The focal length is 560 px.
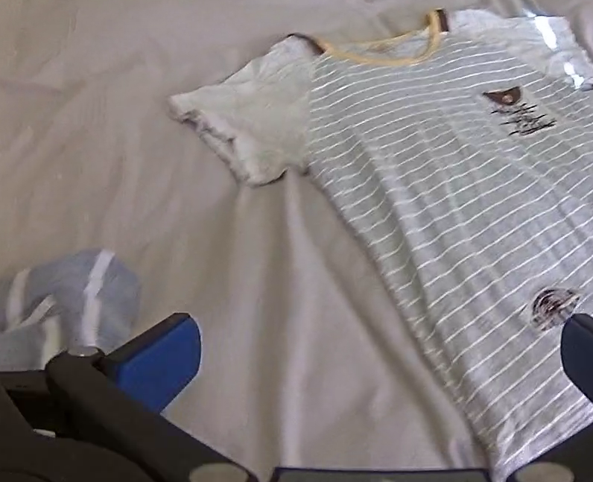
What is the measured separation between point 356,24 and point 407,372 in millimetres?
616

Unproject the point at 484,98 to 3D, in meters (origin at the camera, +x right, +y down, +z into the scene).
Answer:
(0.265, -0.201, 0.737)

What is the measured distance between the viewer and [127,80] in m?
0.750

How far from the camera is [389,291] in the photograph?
1.752 ft

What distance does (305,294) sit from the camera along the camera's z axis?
53.3 cm

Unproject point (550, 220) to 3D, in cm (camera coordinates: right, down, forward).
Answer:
(28.7, -2.0, 58.4)

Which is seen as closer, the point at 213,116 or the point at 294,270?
the point at 294,270

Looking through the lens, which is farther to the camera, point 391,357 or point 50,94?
point 50,94

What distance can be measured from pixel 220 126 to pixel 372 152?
0.196m

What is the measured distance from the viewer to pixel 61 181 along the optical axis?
0.636 metres

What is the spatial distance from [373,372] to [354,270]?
0.113m

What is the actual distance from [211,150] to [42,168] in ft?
0.734

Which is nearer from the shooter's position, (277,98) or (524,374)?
(524,374)

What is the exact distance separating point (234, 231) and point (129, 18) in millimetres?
503

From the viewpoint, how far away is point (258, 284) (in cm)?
54.3

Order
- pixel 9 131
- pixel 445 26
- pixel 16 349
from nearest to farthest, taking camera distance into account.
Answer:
pixel 16 349
pixel 9 131
pixel 445 26

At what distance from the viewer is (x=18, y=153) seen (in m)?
0.662

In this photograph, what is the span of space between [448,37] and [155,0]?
52.1 cm

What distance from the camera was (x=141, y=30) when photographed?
0.840 m

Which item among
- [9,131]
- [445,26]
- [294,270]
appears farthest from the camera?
[445,26]

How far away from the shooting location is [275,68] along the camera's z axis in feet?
2.546

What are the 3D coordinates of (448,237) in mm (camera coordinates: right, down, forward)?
(159, -3, 568)

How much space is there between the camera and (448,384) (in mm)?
470
